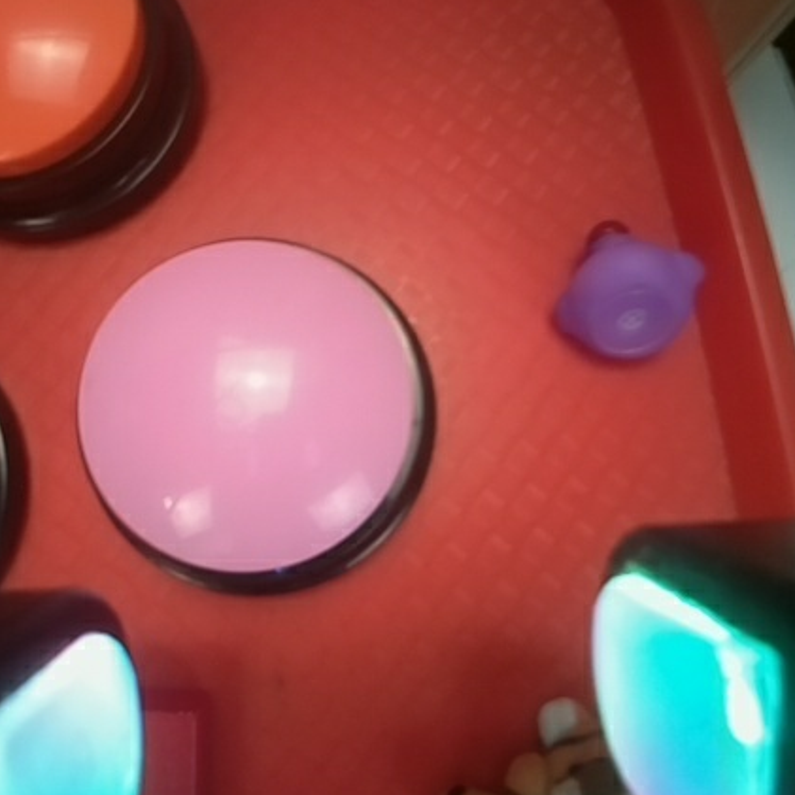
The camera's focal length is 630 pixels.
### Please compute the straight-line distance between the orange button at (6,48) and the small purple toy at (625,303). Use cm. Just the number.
16.0

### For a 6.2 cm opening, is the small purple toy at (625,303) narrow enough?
Yes.

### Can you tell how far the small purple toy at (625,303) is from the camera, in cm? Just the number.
15.0

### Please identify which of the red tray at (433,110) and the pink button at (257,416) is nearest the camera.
pink button

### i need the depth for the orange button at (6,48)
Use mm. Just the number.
139

